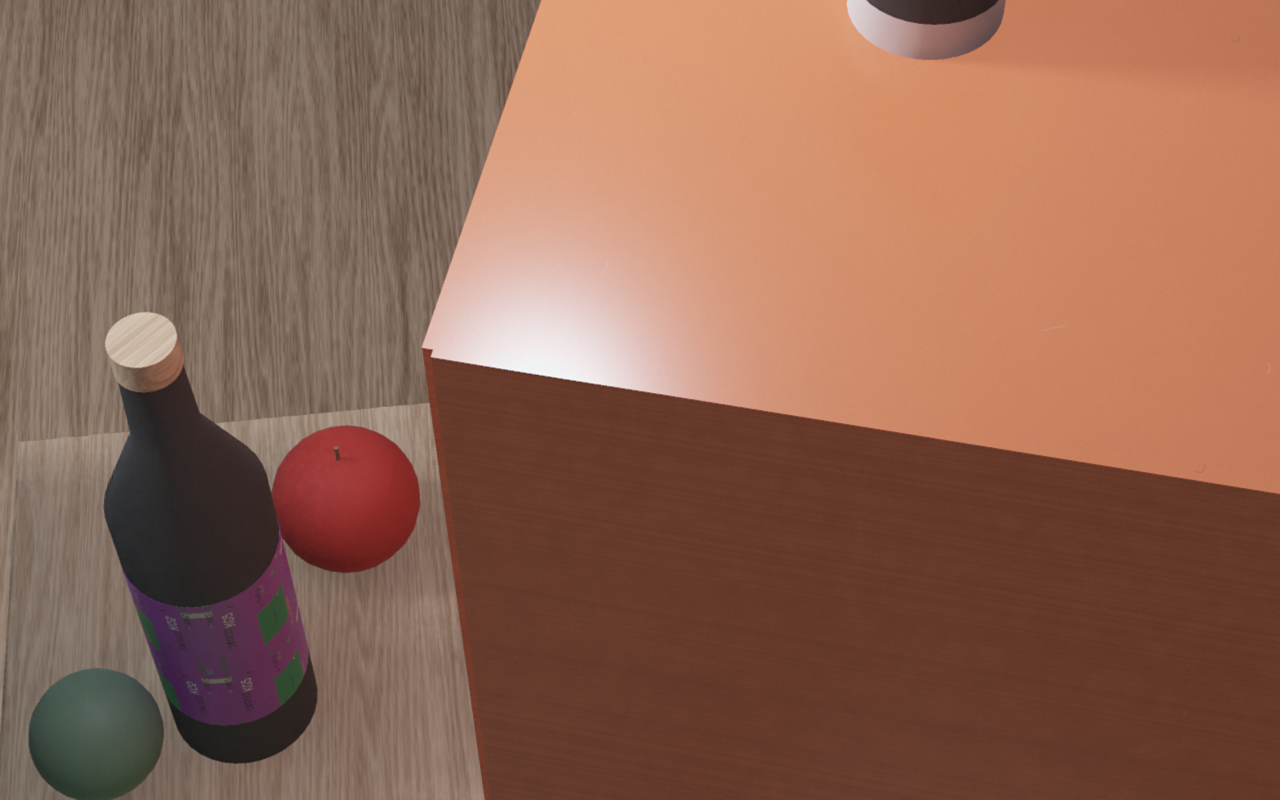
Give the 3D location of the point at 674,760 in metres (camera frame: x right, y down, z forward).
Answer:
(0.012, 0.125, 0.811)

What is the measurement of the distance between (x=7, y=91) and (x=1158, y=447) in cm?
222.1

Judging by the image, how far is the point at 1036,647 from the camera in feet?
2.32

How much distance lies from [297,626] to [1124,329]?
605mm

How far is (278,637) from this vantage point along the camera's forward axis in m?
1.14

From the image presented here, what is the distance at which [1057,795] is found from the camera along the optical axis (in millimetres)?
774

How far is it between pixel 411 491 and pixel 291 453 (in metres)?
0.07

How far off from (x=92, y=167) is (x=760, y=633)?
197.9 cm

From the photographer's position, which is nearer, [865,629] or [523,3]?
[865,629]

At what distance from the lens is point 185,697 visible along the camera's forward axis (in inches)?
45.65

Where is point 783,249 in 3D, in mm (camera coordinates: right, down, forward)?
(42, -44, 678)

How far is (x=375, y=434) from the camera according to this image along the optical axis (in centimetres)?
125.4

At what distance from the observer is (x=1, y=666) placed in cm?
219.1

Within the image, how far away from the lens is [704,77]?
721mm

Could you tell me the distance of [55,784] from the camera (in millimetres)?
1159

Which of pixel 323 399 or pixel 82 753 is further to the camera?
pixel 323 399

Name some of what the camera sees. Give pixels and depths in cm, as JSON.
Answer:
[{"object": "ball", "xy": [96, 734], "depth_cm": 114.6}]

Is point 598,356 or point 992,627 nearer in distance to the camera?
point 598,356
